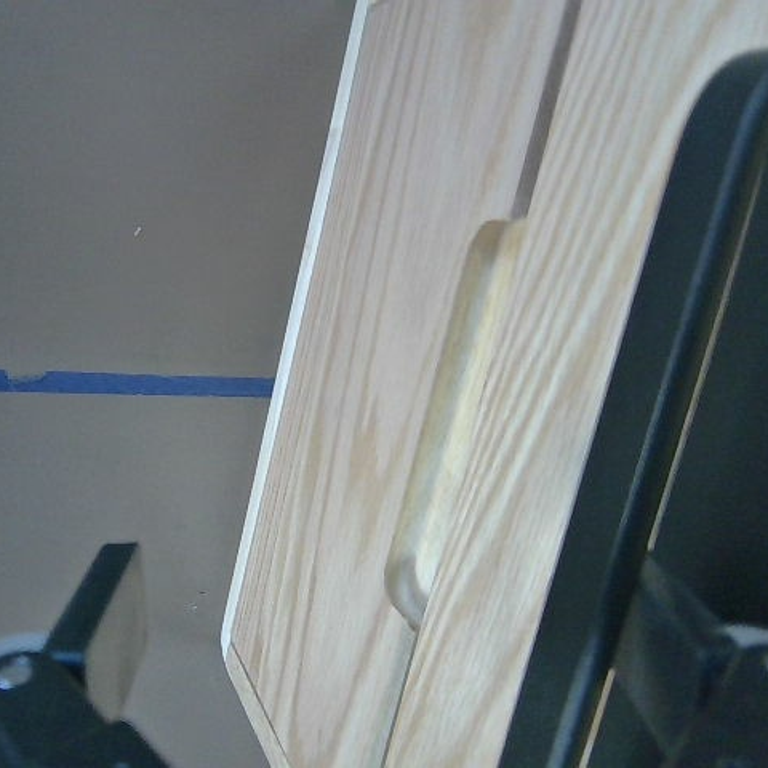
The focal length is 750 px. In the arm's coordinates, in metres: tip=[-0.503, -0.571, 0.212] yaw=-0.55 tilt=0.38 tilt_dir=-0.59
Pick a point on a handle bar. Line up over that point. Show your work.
Handle bar: at (652, 415)
Spot straight below the gripper: (178, 373)
Gap right in the picture ~ 0.030 m
Gap up in the picture ~ 0.041 m (measured parallel to the ground, though from here the point appears below the landing spot)
Picture right, in the arm's axes = (cos(yaw), sin(yaw)) = (cos(-0.55), sin(-0.55)) = (0.853, -0.523)
Picture up, in the arm's axes = (-sin(yaw), cos(yaw)) = (0.523, 0.853)
Move = gap right * picture right + gap up * picture up = 0.030 * (0.853, -0.523) + 0.041 * (0.523, 0.853) = (0.047, 0.019) m
Goal = tip + move = (-0.503, -0.571) + (0.047, 0.019) = (-0.456, -0.552) m
Length of the move = sqrt(0.047**2 + 0.019**2) = 0.051 m
Lined up already (within 0.02 m)? 0.051 >= 0.02, so no
